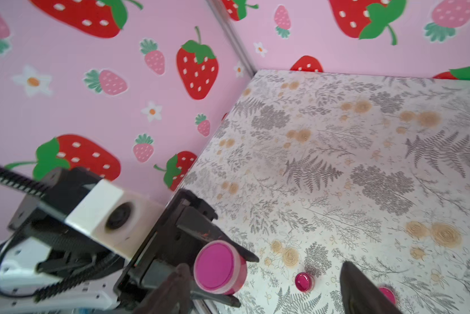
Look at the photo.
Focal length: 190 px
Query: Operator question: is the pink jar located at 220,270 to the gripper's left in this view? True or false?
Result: True
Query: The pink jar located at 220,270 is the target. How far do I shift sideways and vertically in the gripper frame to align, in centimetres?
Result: Left: 3.2 cm / down: 3.5 cm
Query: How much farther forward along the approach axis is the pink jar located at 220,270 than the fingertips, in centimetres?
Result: 2.8 cm
